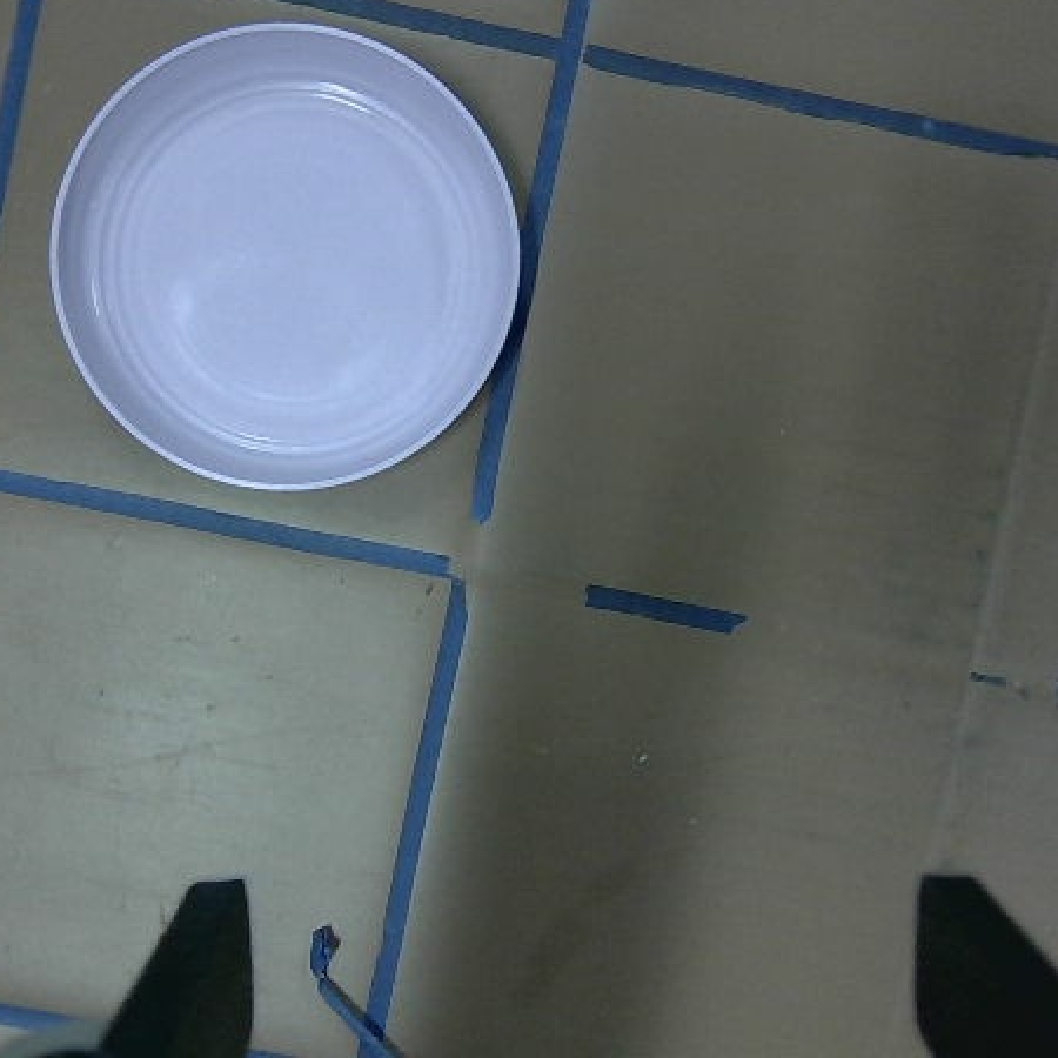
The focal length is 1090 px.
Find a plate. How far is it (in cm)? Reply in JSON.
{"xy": [288, 233], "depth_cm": 48.8}
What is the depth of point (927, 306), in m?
0.503
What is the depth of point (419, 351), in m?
0.489
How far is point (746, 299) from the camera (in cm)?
50.0
